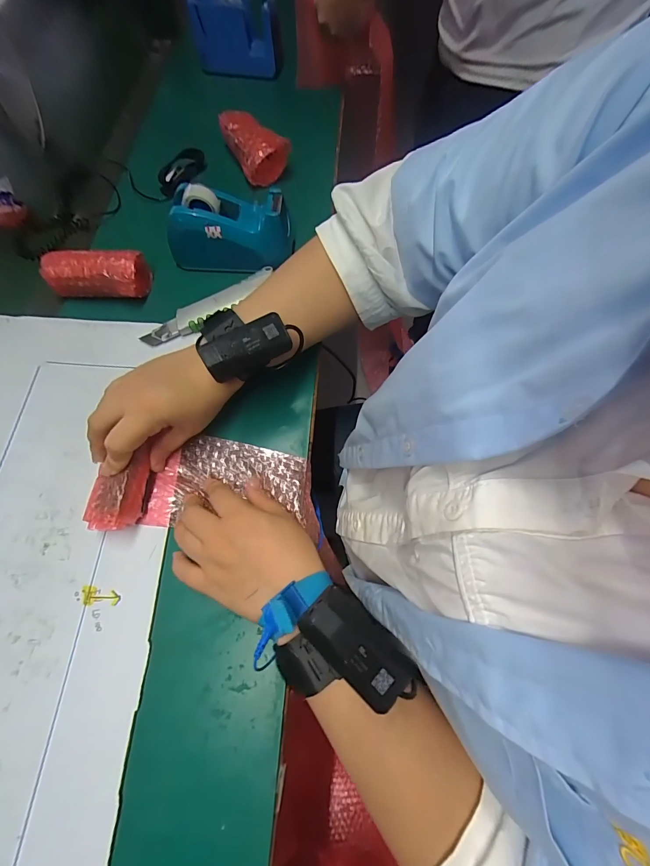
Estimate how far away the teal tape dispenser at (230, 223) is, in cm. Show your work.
Endpoints: (167, 228), (291, 228)
True size ≈ 14.5 cm
Size in pixels = 291 − 167 = 124 px
Focal length ≈ 350 px
Distance = focal length × true size ÷ size in pixels = 350 × 14.5 ÷ 124 = 40.9 cm
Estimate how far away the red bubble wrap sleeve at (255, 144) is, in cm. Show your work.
Endpoints: (227, 110), (270, 186)
True size ≈ 11.9 cm
Size in pixels = √((270 − 227)² + (186 − 110)²) = 87 px
Distance = focal length × true size ÷ size in pixels = 350 × 11.9 ÷ 87 = 47.9 cm
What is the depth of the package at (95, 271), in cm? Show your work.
Endpoints: (39, 272), (152, 274)
True size ≈ 12.8 cm
Size in pixels = √((152 − 39)² + (274 − 272)²) = 113 px
Distance = focal length × true size ÷ size in pixels = 350 × 12.8 ÷ 113 = 39.6 cm
